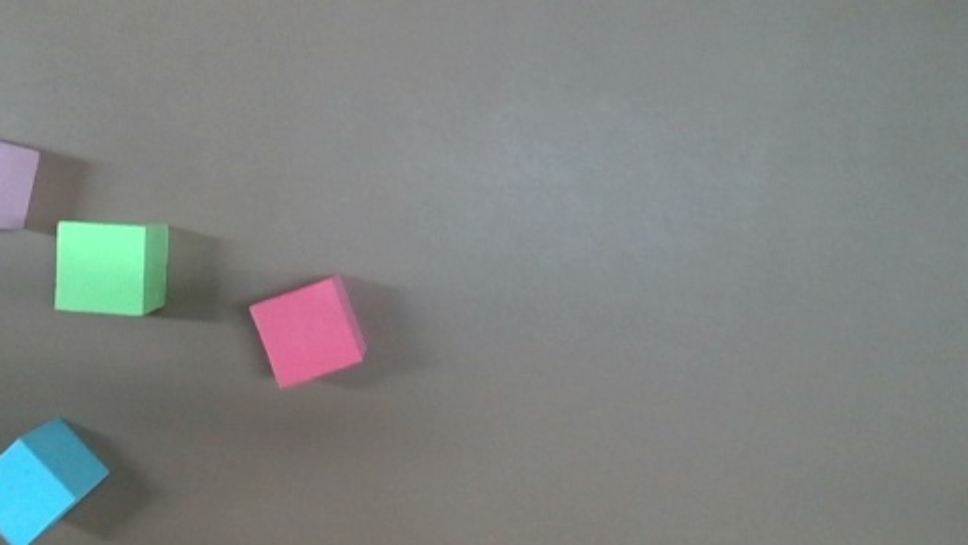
If the pink block at [312, 335] is tapped gently on its right side as the camera sees it, so it shifts a bit, are the green block at [110, 264] and the pink block at [312, 335] closer together or further apart afterwards? -> closer together
Would sliding the green block at [110, 264] a little leftward in the image bring it nearer to the pink block at [312, 335]? -> no
